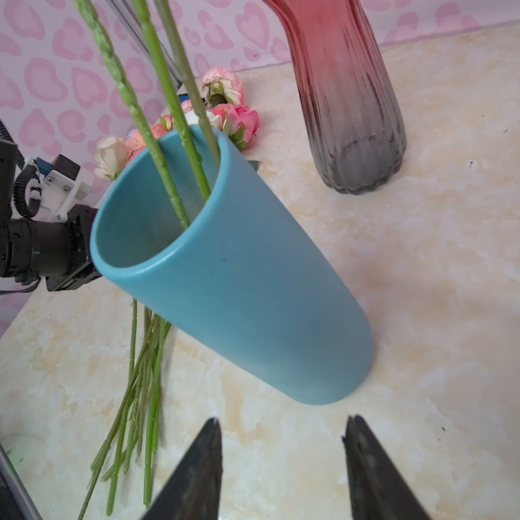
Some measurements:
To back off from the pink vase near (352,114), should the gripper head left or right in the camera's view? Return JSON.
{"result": "left"}
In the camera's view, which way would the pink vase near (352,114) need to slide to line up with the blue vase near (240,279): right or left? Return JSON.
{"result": "left"}
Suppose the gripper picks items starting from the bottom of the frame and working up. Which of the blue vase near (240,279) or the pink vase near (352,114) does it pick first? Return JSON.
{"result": "the blue vase"}
